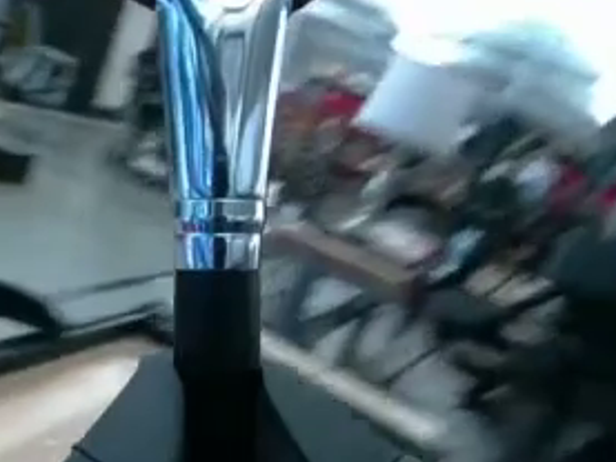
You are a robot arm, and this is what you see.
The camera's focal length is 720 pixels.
**Where along the depth axis is the spot at x=12, y=89, counting from the camera? (in feet) Answer in a sentence.**
From the viewpoint of this photo, the spot at x=12, y=89 is 14.8 ft away.

**How far apart are the silvery ferrule located at x=221, y=136 and the dark handle located at x=216, y=345 in real space, point to point? (in feet) Answer in a sentence.**
The straight-line distance between the silvery ferrule located at x=221, y=136 and the dark handle located at x=216, y=345 is 0.1 ft.

**What depth would a depth sensor at the camera report for the silvery ferrule located at x=221, y=136? (in feet) Answer in a sentence.**
The silvery ferrule located at x=221, y=136 has a depth from the camera of 0.3 ft.

